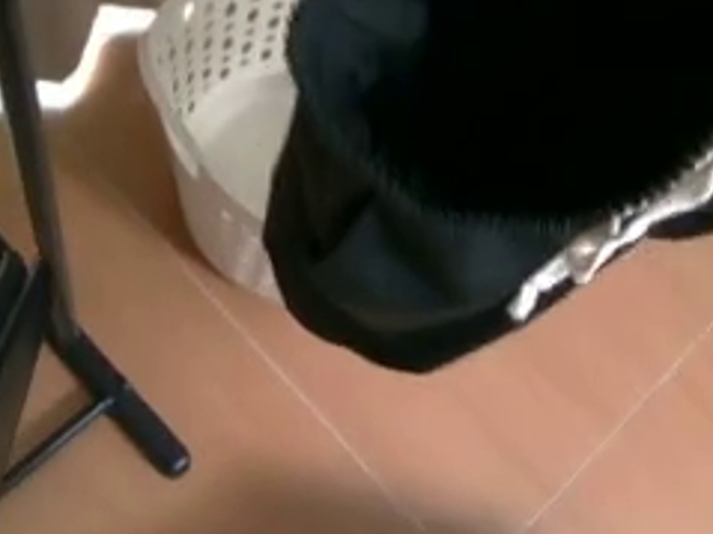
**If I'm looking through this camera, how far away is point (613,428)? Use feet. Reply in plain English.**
Depth: 4.0 ft.

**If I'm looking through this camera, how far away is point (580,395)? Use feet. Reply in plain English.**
Depth: 4.0 ft.

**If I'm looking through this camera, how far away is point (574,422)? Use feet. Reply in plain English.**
Depth: 4.0 ft.

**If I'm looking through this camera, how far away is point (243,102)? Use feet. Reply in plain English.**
Depth: 3.8 ft.

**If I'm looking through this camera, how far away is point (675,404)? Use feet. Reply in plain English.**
Depth: 4.1 ft.

